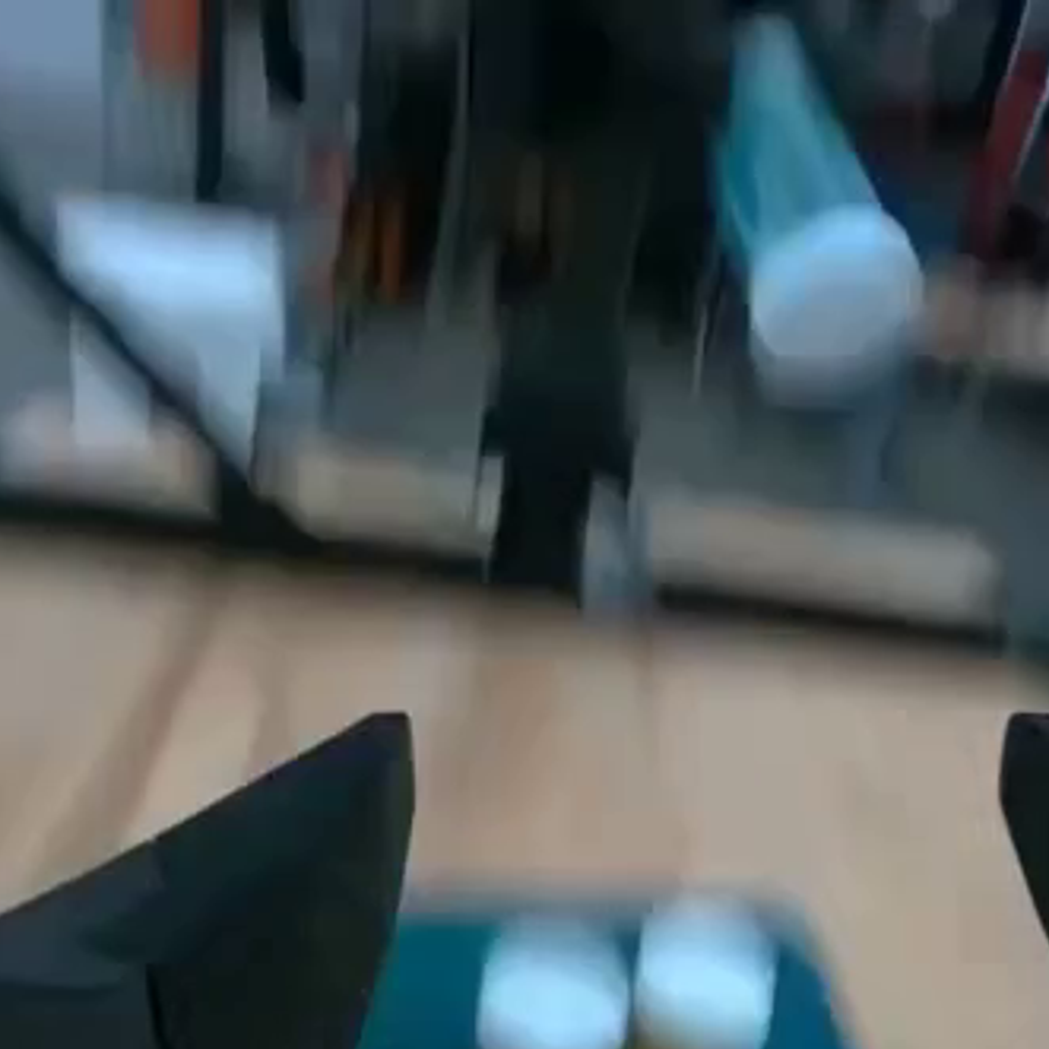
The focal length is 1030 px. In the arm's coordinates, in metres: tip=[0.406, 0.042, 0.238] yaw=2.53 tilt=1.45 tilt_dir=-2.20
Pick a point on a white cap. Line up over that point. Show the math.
White cap: pixel (556, 987)
Going straight down, the gripper lands: below the image
Error right in the image ≈ 0.007 m
Error up in the image ≈ 0.127 m
Image right, in the arm's axes = (cos(yaw), sin(yaw)) = (cos(2.53), sin(2.53)) = (-0.819, 0.574)
Image up, in the arm's axes = (-sin(yaw), cos(yaw)) = (-0.574, -0.819)
Move = error right · image right + error up · image up = 0.007 · (-0.819, 0.574) + 0.127 · (-0.574, -0.819) = (-0.079, -0.100) m
Goal = tip + move = (0.406, 0.042) + (-0.079, -0.100) = (0.327, -0.058) m
Distance to move = √((-0.079)² + (-0.100)²) = 0.127 m
Lined up already (within 0.02 m)? 0.127 ≥ 0.02, so no
